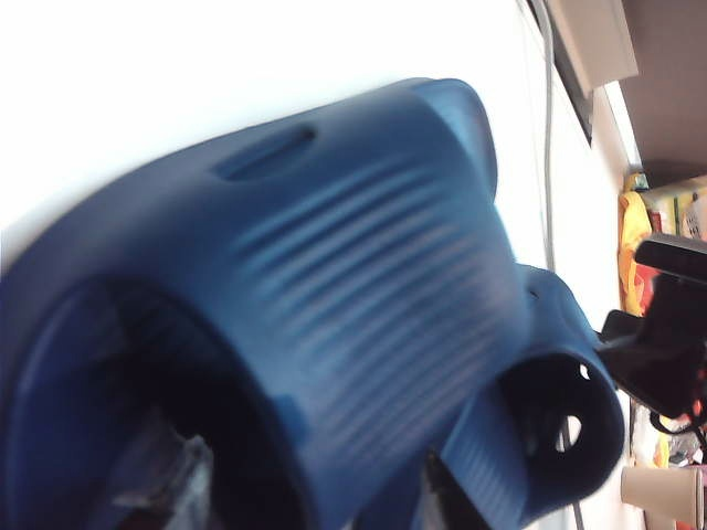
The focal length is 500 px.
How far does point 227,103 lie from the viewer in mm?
170

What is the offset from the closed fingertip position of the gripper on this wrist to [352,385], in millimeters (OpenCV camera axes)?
(7, -8, 30)

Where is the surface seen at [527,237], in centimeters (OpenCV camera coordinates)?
(14.1, -2.4, 43.0)

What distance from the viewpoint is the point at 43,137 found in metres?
0.12

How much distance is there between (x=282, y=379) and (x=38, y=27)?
0.10 m

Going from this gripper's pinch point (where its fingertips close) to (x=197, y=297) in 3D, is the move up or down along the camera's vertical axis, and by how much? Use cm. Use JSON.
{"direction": "up", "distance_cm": 3.1}

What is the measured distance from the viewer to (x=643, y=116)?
74.8 centimetres

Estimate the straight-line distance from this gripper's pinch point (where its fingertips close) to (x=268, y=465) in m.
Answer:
0.04

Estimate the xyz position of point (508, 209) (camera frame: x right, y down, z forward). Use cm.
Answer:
(11.4, -4.5, 39.2)

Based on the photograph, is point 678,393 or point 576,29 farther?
point 576,29

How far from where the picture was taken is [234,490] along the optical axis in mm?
129

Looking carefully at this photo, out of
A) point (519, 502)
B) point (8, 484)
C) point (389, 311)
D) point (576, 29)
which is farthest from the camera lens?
point (576, 29)

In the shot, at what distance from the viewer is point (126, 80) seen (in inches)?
5.56

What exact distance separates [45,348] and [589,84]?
0.69 meters

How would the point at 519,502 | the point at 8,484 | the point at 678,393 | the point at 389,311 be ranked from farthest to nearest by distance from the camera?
the point at 678,393 > the point at 519,502 > the point at 389,311 > the point at 8,484

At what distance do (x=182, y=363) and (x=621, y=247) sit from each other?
2.559ft

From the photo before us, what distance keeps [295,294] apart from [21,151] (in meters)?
0.07

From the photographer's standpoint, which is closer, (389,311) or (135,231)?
(135,231)

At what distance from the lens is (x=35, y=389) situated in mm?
98

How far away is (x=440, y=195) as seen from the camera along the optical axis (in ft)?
0.47

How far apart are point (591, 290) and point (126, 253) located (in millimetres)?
613

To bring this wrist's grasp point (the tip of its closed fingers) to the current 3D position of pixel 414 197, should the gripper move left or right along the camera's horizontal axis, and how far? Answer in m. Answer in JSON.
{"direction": "right", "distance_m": 0.024}

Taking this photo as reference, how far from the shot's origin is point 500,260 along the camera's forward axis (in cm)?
15.4

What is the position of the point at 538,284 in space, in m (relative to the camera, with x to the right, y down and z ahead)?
(0.114, 0.012, 0.327)

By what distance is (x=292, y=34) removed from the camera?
19.7cm

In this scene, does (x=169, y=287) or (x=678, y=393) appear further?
(x=678, y=393)

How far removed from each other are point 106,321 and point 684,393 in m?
0.38
